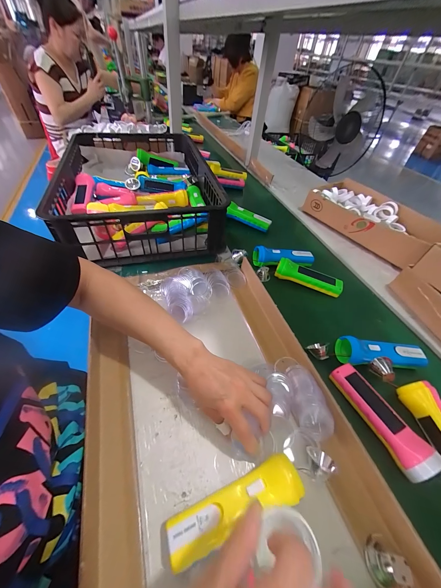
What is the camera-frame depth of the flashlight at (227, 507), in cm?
26.2
